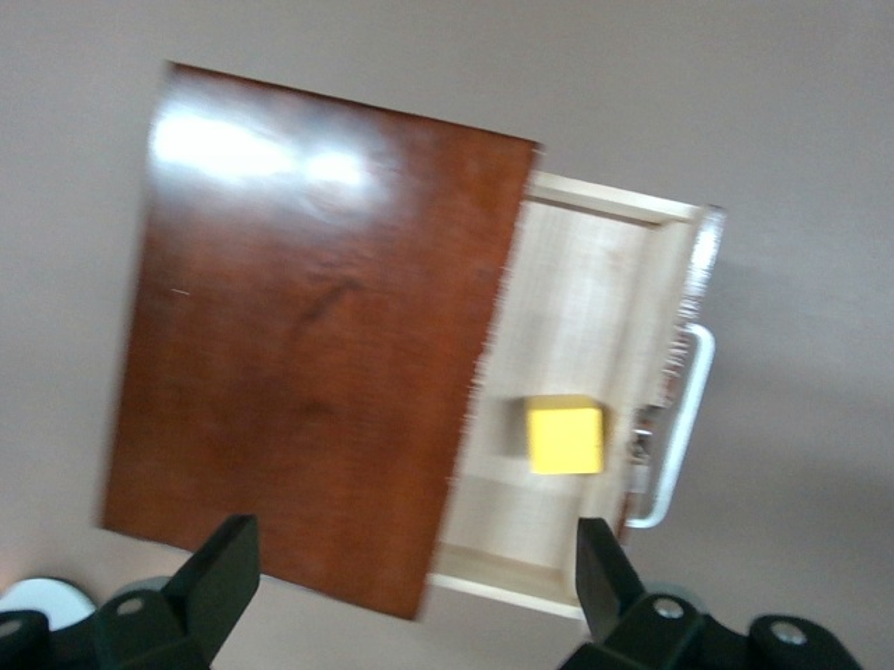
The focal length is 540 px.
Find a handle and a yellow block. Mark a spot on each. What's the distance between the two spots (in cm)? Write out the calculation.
Handle: at (653, 519), depth ≈ 41.9 cm
Yellow block: at (563, 422), depth ≈ 39.6 cm
Difference in the image plane ≈ 10.9 cm
Depth difference = 41.9 − 39.6 = 2.3 cm
Straight-line distance = √(difference in the image plane² + depth difference²) = √(10.9² + 2.3²) = 11.1 cm
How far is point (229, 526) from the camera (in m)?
0.14
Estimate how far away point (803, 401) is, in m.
0.54
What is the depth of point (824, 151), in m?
0.51
